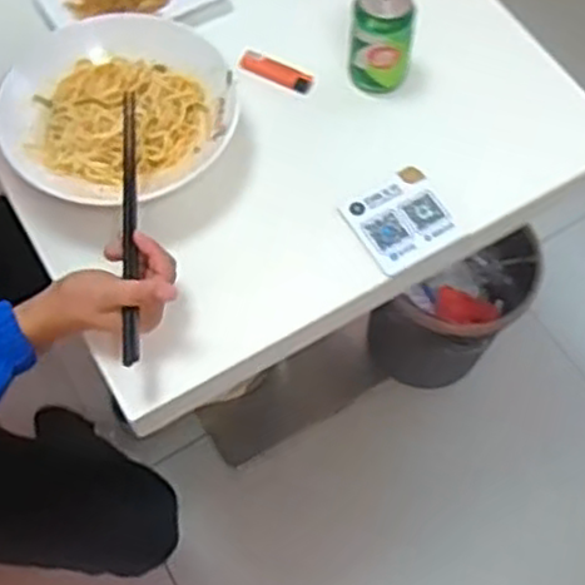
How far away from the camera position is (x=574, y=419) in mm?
1362

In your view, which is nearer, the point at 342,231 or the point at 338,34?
the point at 342,231

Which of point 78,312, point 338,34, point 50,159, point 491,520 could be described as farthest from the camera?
point 491,520

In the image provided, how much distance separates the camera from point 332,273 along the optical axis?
0.84 meters

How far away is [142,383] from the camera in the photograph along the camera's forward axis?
781 millimetres

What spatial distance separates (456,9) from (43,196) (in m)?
0.50

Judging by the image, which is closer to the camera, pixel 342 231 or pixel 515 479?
pixel 342 231

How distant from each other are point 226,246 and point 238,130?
0.13 m

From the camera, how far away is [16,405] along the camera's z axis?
1.39 meters

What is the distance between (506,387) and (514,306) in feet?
0.49

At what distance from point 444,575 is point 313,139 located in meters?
0.78

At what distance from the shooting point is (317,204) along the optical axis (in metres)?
0.87

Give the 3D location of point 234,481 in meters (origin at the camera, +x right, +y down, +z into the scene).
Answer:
(-0.092, 0.311, 1.440)

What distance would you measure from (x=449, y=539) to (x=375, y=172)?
2.360ft

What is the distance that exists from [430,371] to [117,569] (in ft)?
1.99

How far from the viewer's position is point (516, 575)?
4.307ft

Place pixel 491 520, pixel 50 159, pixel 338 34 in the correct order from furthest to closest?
pixel 491 520, pixel 338 34, pixel 50 159

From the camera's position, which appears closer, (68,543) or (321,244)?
(321,244)

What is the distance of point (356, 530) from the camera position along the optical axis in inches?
55.19

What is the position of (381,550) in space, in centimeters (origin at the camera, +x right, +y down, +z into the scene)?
(14.5, 41.4, 138.5)

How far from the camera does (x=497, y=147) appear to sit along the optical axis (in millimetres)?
902

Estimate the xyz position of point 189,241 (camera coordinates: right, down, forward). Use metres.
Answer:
(-0.098, -0.050, 0.845)

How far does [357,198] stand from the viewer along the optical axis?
87.4 centimetres
